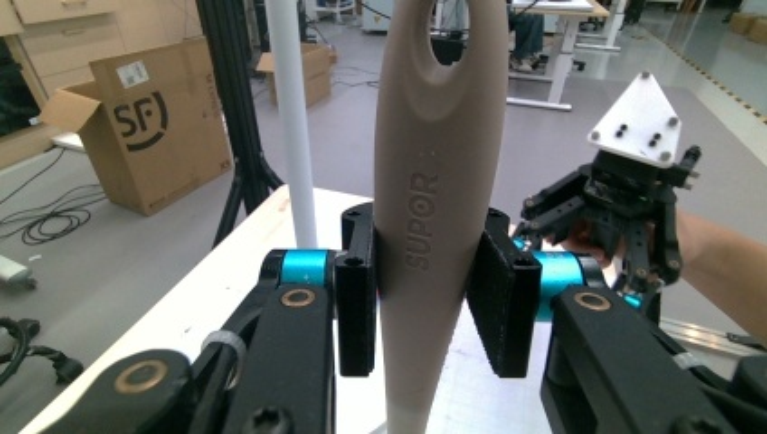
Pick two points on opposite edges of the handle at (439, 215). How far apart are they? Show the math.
Actual size ~ 2.5 cm
Edge pixels: (375, 208), (483, 220)
Apparent size = sqrt((483 - 375)**2 + (220 - 208)**2) = 109 px
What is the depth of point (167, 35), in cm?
272.7
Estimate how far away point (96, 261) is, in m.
1.476
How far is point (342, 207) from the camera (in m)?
0.693
